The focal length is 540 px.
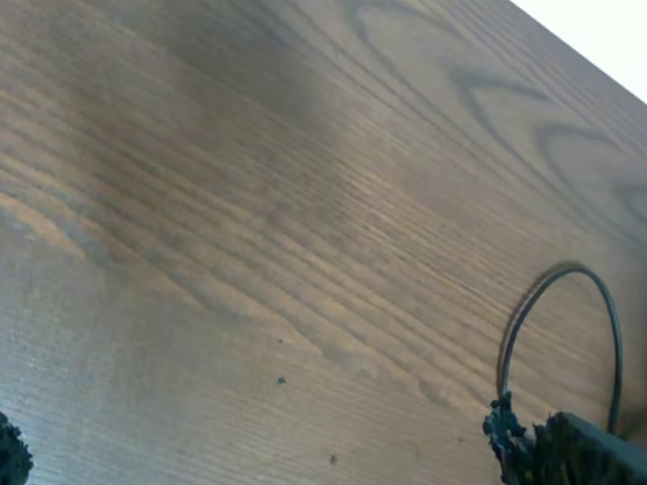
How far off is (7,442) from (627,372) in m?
0.516

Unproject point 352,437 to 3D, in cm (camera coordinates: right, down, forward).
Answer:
(1.9, 12.9, 35.6)

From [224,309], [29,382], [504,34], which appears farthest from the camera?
[504,34]

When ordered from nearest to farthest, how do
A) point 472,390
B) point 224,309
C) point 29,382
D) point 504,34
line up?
point 29,382 < point 224,309 < point 472,390 < point 504,34

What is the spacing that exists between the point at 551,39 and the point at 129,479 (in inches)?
19.37

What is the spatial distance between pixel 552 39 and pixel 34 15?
42.7 centimetres

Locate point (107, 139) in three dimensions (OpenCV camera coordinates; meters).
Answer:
(-0.128, -0.061, 0.312)

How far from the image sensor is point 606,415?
0.466m

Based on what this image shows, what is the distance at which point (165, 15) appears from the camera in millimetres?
340

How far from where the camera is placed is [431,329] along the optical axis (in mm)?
397

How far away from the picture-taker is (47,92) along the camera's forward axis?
0.985 feet

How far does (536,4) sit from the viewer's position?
1.594 ft

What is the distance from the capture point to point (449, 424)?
393 mm

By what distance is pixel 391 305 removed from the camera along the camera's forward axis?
1.263 ft

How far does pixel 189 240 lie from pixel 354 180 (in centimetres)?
12.7

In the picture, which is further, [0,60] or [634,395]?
[634,395]

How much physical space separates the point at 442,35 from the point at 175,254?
28.1 centimetres

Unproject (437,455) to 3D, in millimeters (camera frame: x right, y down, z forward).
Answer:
(80, 151, 384)

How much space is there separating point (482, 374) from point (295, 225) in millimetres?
184

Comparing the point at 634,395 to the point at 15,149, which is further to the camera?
the point at 634,395

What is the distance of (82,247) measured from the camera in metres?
0.296

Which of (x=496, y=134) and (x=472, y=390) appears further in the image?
(x=496, y=134)

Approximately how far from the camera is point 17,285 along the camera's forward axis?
27.8 centimetres
